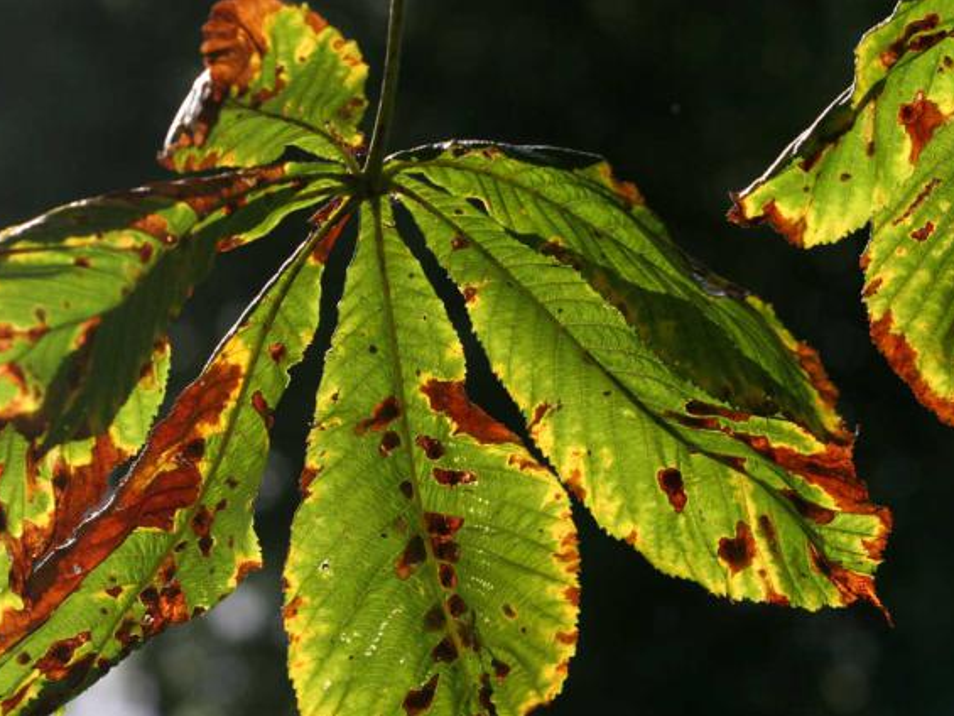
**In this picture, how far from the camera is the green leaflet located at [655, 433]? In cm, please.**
56.8 centimeters

